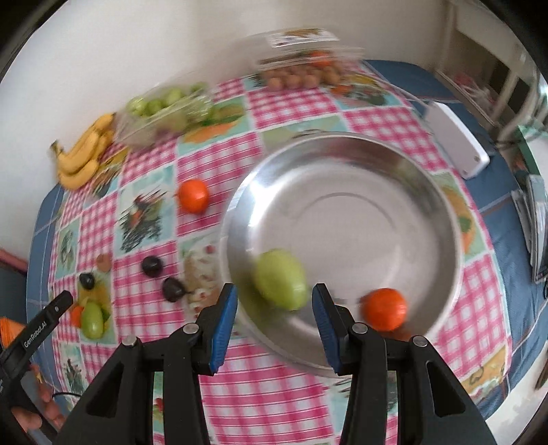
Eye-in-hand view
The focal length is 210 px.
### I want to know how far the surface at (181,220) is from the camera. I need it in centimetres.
23.5 cm, roughly.

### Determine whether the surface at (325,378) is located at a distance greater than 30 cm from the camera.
No.

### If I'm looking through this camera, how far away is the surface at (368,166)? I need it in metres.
0.209 m.

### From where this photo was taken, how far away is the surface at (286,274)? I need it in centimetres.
16.1 cm.

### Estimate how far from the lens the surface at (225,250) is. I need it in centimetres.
Its depth is about 18.0 cm.

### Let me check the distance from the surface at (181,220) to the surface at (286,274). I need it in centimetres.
Roughly 14.8 cm.

